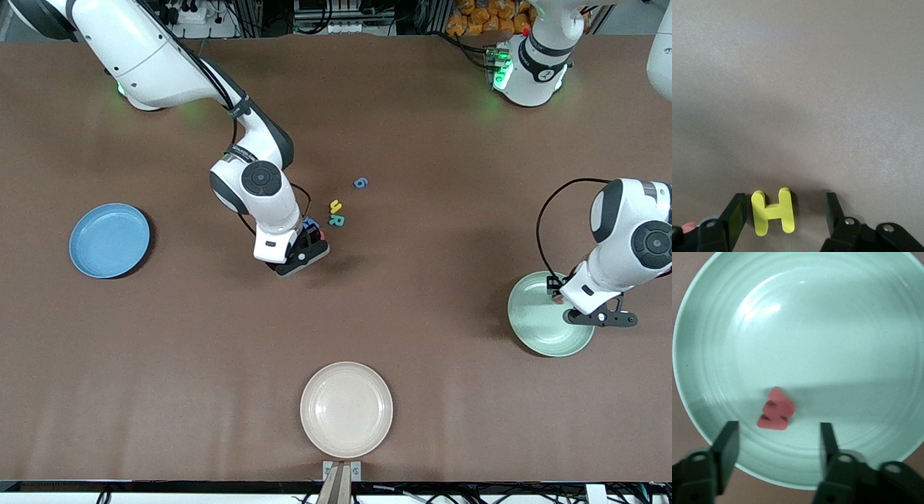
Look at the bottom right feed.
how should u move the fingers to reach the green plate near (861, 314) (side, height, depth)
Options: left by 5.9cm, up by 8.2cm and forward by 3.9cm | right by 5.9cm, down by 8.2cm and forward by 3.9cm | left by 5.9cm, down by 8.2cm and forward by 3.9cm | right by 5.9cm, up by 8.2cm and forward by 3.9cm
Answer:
right by 5.9cm, up by 8.2cm and forward by 3.9cm
